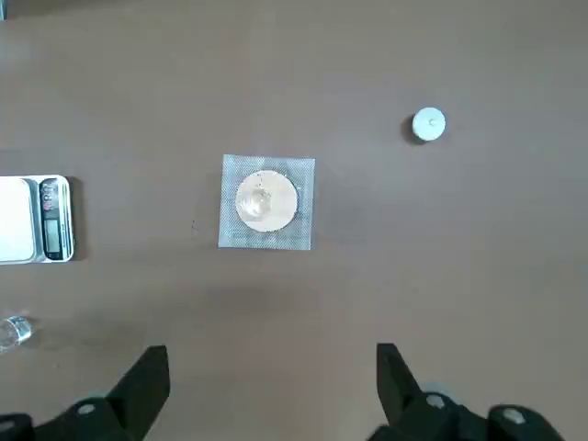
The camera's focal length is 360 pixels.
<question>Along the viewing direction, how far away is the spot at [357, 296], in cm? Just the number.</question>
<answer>61.0</answer>
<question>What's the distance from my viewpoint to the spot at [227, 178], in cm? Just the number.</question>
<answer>48.5</answer>
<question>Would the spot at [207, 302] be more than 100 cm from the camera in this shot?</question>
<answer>No</answer>
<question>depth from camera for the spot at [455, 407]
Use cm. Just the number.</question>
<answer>9.4</answer>
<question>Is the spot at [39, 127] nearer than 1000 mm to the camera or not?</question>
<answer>Yes</answer>
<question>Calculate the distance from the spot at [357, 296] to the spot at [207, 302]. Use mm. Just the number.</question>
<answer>261</answer>
